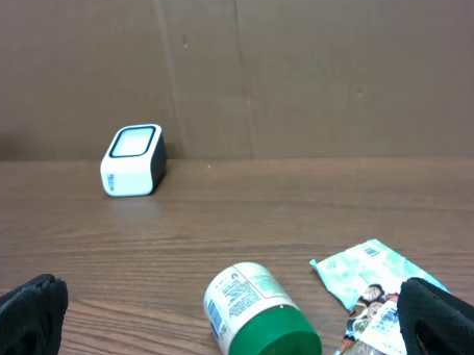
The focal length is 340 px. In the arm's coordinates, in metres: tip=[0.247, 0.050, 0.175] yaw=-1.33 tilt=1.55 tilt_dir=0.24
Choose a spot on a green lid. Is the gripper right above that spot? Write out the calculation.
Green lid: at (277, 336)
Where the gripper would land: below the image
Gap right in the image ≈ 0.011 m
Gap up in the image ≈ 0.080 m
Image right, in the arm's axes = (cos(yaw), sin(yaw)) = (cos(-1.33), sin(-1.33)) = (0.238, -0.971)
Image up, in the arm's axes = (-sin(yaw), cos(yaw)) = (0.971, 0.238)
Move = gap right × image right + gap up × image up = 0.011 × (0.238, -0.971) + 0.080 × (0.971, 0.238) = (0.080, 0.008) m
Goal = tip + move = (0.247, 0.050) + (0.080, 0.008) = (0.327, 0.058) m
Distance to move = √(0.080² + 0.008²) = 0.080 m
Lined up (within 0.02 m)? 0.080 ≥ 0.02, so no
